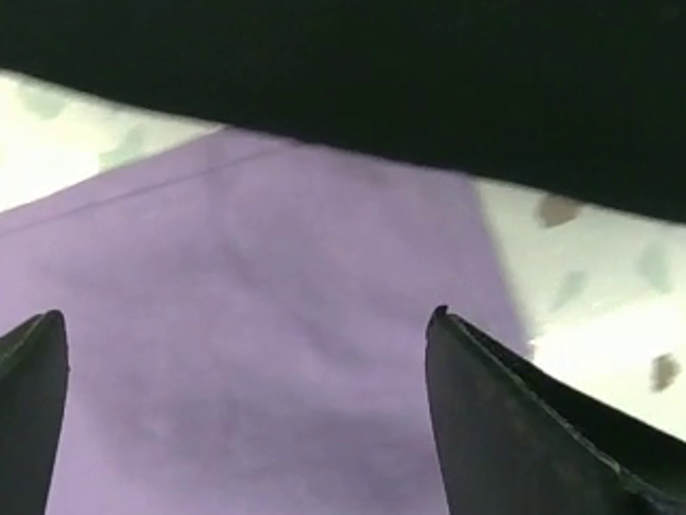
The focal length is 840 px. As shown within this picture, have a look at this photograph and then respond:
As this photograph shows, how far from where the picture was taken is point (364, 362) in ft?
0.97

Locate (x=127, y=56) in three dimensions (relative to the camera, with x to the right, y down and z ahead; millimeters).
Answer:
(-54, -51, 206)

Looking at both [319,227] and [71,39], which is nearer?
[71,39]

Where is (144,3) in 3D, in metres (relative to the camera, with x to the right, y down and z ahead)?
(-0.049, -0.062, 0.200)

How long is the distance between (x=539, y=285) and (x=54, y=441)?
7.60 inches

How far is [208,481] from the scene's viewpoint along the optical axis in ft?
1.00

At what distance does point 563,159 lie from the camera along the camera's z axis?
208mm

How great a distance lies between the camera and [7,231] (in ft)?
0.97

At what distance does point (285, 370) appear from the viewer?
299mm

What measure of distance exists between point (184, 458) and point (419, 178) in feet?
0.43

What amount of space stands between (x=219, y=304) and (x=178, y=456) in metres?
0.06

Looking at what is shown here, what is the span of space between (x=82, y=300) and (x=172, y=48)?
128 mm

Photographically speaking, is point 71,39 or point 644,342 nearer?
point 71,39

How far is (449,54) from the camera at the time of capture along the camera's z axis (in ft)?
0.65

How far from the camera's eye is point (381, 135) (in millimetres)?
211

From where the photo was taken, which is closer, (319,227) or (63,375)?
(63,375)

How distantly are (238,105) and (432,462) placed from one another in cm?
15.4

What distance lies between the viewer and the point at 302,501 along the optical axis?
1.001 ft

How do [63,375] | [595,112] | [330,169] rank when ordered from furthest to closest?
[330,169] → [595,112] → [63,375]

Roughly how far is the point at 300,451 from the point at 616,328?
4.57 inches

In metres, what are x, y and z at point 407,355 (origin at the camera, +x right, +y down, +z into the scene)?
(0.021, 0.034, 0.295)

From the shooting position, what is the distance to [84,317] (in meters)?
0.30

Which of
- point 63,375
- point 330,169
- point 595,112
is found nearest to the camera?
point 63,375
